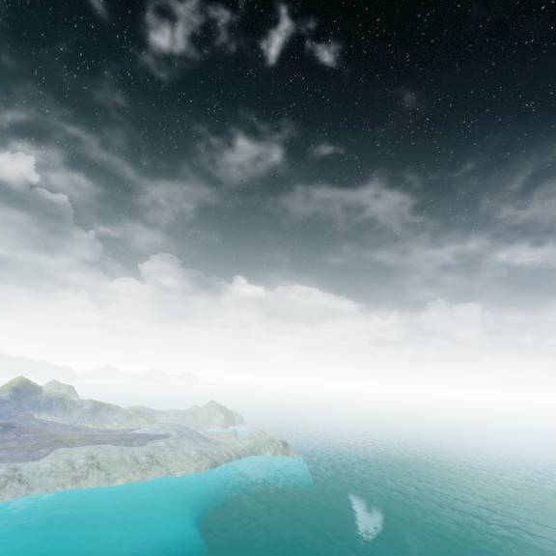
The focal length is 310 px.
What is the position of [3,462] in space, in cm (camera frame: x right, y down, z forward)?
(-3139, 2152, 3563)

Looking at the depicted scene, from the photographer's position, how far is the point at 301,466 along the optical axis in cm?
5565

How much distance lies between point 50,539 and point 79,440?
17587mm

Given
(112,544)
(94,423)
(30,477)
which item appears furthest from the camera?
(94,423)

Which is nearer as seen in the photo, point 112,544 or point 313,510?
point 112,544

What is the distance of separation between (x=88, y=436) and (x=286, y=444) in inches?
1327

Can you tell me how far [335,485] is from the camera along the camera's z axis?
2897 inches

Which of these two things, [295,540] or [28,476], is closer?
[28,476]

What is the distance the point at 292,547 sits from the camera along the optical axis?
43.3m

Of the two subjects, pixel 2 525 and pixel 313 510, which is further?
pixel 313 510

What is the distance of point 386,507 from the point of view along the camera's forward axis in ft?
202

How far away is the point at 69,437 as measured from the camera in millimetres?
44348

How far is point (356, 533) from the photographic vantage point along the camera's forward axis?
46339 mm

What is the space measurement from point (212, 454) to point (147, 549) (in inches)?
832

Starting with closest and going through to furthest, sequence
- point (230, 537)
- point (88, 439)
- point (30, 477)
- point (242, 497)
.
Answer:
point (30, 477) < point (230, 537) < point (88, 439) < point (242, 497)

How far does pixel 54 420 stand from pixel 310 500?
49.8 metres

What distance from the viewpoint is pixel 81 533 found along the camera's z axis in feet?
95.8

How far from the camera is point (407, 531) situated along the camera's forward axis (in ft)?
167

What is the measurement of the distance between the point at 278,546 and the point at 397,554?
1690 centimetres

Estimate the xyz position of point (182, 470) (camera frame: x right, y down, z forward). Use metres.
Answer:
(-13.42, 27.77, 43.45)

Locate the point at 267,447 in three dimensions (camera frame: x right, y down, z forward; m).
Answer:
(-1.81, 32.93, 58.17)

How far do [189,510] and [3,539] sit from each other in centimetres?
1741

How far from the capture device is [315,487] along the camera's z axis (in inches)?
2104
